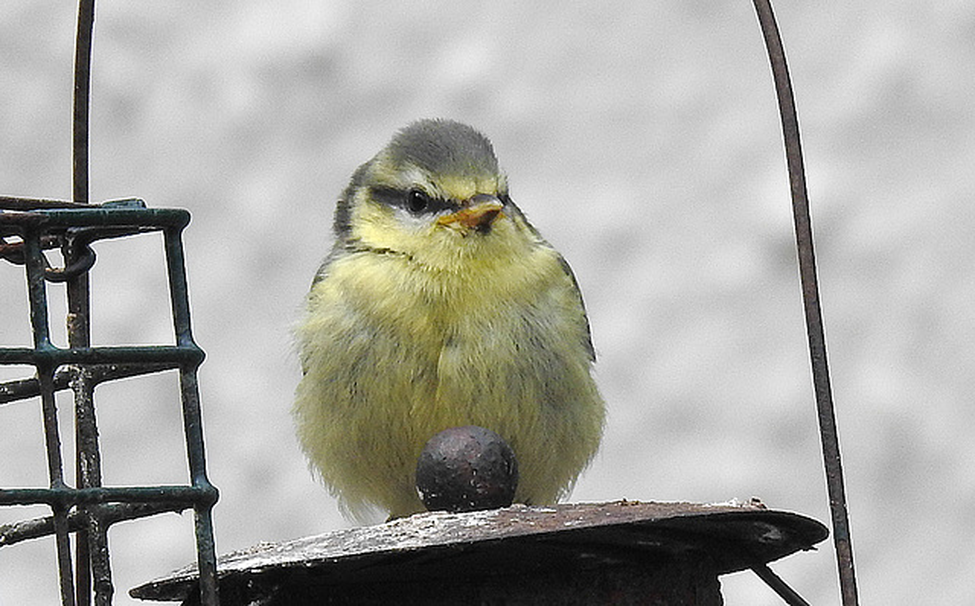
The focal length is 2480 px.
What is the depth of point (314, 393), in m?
0.60
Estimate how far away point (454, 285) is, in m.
0.59
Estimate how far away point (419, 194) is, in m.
0.60
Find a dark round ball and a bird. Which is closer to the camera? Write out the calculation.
Dark round ball: pixel (466, 471), depth ~ 45.2 cm
Bird: pixel (442, 329), depth ~ 58.5 cm
Depths: 45.2 < 58.5
Closer: dark round ball
